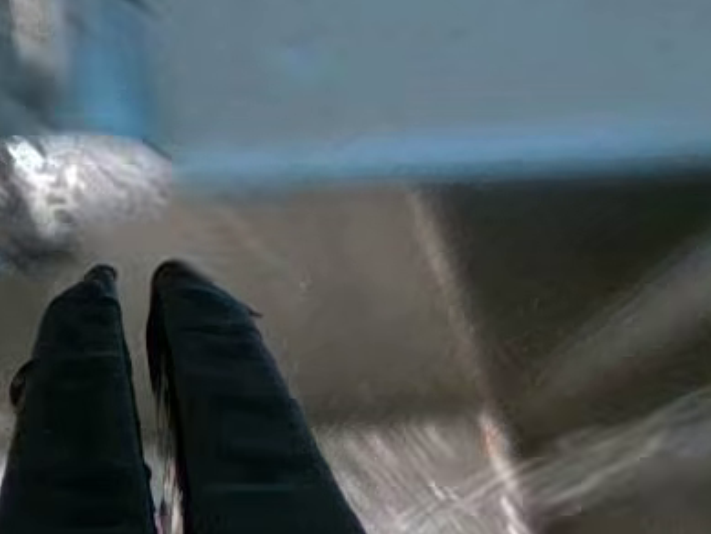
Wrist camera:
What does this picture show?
It shows a blurry close view of a dark two-fingered gripper over a brownish surface, with a blue-grey area beyond it.
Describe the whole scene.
Two dark gripper fingers reach up from the lower left over a blurry grey-brown surface with pale streaks. A blue-grey band runs across the top, and a shiny, silvery-white shape sits at the left edge.
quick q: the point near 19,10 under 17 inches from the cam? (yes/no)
yes
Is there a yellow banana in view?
No, there is no yellow banana in view.
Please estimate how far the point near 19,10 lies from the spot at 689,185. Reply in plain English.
Looks like 8.2 inches.
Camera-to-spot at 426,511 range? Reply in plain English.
It's roughly 19.1 inches from the lens.
